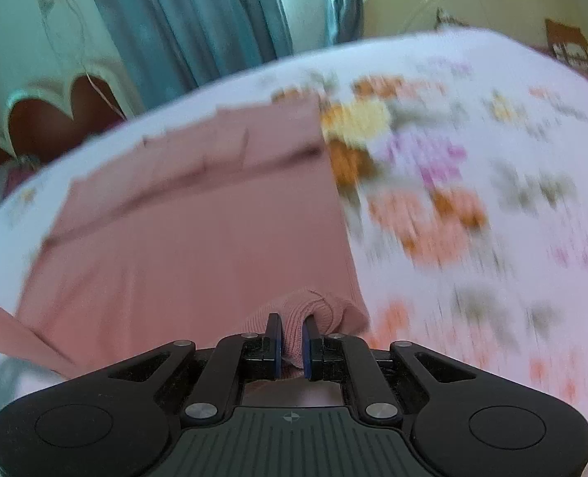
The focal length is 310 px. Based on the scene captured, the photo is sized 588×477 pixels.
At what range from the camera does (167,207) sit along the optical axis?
1.235 feet

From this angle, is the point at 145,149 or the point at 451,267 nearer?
the point at 451,267

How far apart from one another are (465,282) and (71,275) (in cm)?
46.0

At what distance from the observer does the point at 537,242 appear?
0.214 meters

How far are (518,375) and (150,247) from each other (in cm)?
37.8

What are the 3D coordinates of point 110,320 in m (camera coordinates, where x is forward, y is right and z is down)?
(0.268, -0.189, 0.083)

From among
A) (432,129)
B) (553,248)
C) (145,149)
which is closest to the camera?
(553,248)

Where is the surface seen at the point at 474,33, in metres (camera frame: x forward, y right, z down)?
(0.594, 0.496, -0.569)

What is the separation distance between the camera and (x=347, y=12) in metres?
1.104

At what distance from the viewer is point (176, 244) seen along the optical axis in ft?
1.057

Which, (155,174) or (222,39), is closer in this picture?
(155,174)

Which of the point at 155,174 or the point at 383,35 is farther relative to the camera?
the point at 383,35

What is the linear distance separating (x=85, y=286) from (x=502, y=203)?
482mm

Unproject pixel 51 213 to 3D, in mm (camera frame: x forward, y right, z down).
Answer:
(512, -525, -59)

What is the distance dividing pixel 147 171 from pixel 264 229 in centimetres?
29.0

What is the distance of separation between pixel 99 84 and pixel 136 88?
0.222m

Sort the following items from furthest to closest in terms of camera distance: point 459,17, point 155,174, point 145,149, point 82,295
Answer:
1. point 459,17
2. point 145,149
3. point 155,174
4. point 82,295

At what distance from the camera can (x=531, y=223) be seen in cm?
22.8

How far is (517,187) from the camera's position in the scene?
0.849ft

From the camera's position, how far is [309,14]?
1204 millimetres

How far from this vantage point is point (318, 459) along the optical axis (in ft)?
0.141

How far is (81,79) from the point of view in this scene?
1.226 metres

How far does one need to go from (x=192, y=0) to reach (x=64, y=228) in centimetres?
124.7
